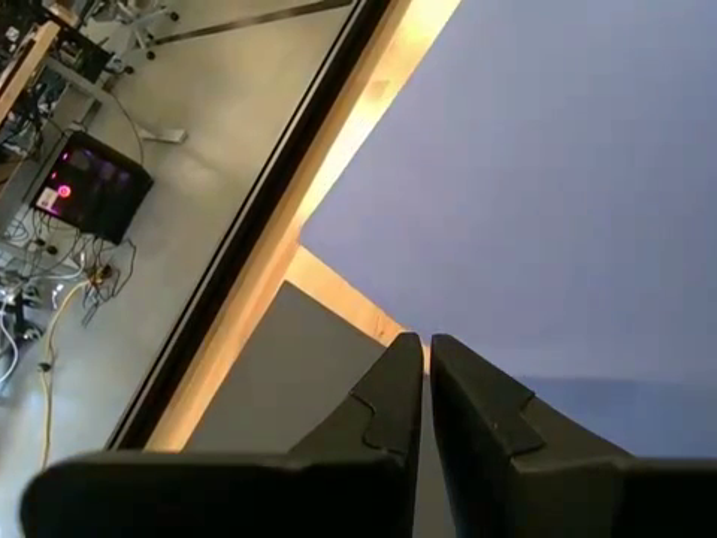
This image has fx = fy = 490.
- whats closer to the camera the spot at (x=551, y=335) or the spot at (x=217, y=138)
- Comparing the spot at (x=551, y=335) with the spot at (x=217, y=138), the nearer to the camera is the spot at (x=551, y=335).
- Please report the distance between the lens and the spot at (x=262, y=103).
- From where the picture was taken, the spot at (x=262, y=103) is about 2.49m away.
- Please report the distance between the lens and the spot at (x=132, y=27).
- The spot at (x=132, y=27) sits 3.66m from the camera.
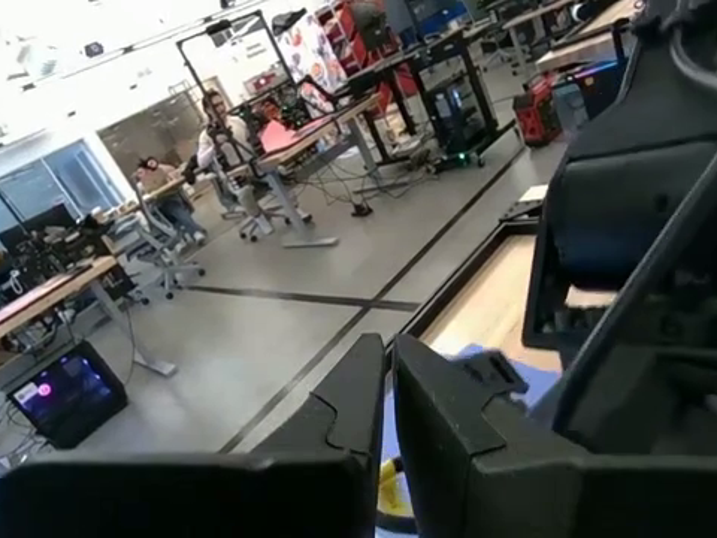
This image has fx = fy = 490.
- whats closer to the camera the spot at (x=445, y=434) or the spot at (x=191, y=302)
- Comparing the spot at (x=445, y=434) with the spot at (x=191, y=302), the nearer to the camera is the spot at (x=445, y=434).
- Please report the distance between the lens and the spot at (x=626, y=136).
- From where the picture was taken, the spot at (x=626, y=136) is about 0.19m away.
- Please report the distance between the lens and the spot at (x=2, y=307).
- The spot at (x=2, y=307) sits 3.00m from the camera.
